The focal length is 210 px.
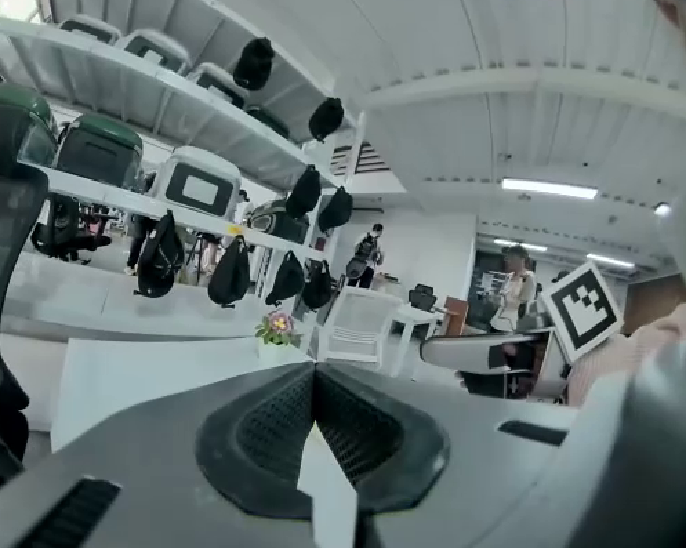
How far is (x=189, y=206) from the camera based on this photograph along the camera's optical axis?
0.600 meters

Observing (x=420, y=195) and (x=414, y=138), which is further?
(x=420, y=195)

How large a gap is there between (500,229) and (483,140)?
3050 mm

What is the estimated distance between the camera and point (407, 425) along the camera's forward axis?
0.059 metres

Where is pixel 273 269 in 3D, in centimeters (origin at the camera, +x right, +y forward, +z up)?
(-50.8, 147.7, 2.9)

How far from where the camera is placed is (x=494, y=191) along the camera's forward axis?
2.930m

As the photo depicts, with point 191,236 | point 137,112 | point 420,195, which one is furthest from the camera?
point 420,195

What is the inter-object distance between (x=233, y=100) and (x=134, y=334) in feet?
3.333

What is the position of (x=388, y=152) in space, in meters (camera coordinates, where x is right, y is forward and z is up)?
(0.674, 2.649, 1.674)

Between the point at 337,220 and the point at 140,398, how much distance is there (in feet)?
3.336

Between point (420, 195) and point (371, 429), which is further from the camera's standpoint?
point (420, 195)

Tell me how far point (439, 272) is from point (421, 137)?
269.9 cm

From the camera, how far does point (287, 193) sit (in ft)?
4.812

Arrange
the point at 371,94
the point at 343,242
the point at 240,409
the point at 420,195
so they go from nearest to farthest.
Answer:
the point at 240,409 < the point at 371,94 < the point at 420,195 < the point at 343,242

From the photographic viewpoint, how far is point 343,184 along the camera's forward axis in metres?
1.127

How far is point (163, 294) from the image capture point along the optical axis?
0.519m

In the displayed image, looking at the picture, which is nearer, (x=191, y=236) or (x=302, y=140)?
(x=302, y=140)

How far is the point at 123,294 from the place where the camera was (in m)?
0.565

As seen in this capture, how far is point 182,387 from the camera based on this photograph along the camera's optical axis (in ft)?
1.037

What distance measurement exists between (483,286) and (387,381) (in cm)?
619.1

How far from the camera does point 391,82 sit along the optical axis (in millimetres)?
1649

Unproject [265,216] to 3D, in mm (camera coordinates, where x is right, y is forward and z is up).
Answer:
(-427, 1079, 326)

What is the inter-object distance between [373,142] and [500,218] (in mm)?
3357
